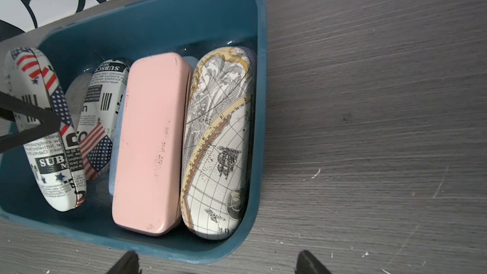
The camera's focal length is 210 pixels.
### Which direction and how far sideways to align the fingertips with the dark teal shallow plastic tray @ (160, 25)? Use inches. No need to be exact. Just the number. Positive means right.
-3

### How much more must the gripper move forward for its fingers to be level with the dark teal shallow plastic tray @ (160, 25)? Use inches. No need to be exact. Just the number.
9

